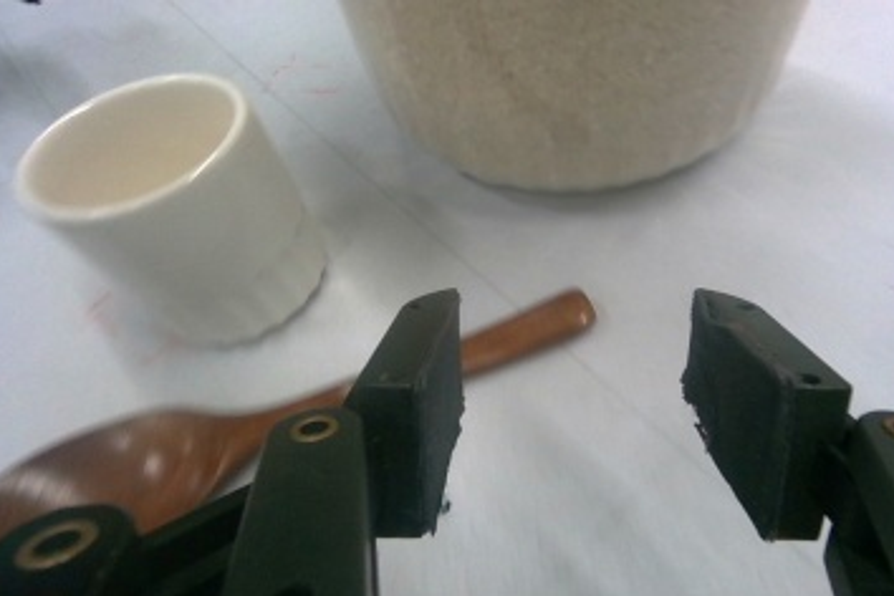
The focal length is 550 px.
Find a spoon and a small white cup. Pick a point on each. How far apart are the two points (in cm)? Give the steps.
Spoon: pixel (155, 460), depth ≈ 16.1 cm
Small white cup: pixel (226, 218), depth ≈ 15.4 cm
Difference across the image ≈ 7.5 cm
Depth difference = 16.1 − 15.4 = 0.7 cm
Distance = √(difference across the image² + depth difference²) = √(7.5² + 0.7²) = 7.5 cm
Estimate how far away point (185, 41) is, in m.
0.327
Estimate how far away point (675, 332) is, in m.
0.180
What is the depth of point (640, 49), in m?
0.151
